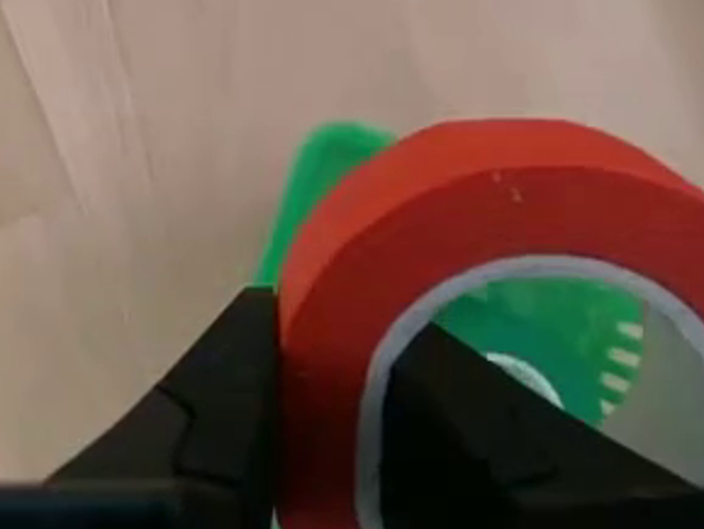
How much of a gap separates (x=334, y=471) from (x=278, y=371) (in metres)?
0.014

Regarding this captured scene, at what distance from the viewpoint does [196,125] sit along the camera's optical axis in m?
0.194

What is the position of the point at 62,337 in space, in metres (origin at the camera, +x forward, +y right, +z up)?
(0.192, -0.072, -0.018)

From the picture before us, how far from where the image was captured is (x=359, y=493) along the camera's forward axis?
92 millimetres

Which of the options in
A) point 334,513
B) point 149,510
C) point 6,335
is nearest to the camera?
point 149,510

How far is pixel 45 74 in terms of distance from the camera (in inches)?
7.25

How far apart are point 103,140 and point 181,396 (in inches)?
5.20

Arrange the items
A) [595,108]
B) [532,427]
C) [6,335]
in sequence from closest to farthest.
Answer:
[532,427]
[6,335]
[595,108]

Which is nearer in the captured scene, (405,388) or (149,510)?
(149,510)

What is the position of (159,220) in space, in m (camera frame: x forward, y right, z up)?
(0.194, -0.049, 0.011)

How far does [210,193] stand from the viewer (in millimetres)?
197

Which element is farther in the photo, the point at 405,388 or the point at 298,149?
the point at 298,149

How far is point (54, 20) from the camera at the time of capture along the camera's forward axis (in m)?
0.184

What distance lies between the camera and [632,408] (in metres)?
0.110

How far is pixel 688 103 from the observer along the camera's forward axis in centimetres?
22.5

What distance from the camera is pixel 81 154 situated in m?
0.188

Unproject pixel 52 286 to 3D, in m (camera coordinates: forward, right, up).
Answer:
(0.190, -0.075, -0.006)

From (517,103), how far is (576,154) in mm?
129

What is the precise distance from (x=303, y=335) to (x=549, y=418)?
0.087ft

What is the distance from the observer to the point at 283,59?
7.79 inches

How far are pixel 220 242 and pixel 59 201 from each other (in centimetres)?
4.1

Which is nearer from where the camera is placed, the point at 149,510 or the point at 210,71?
the point at 149,510

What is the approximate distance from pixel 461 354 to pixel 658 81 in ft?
0.538
